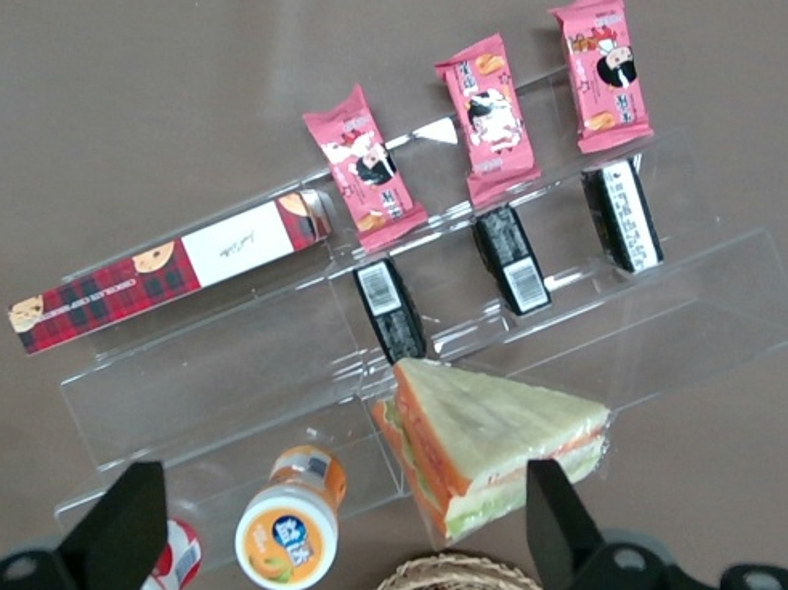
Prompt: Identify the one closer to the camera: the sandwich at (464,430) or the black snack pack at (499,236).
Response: the sandwich

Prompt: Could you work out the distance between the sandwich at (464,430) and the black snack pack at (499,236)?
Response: 13.6 cm

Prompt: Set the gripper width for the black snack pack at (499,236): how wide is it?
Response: 3.1 cm

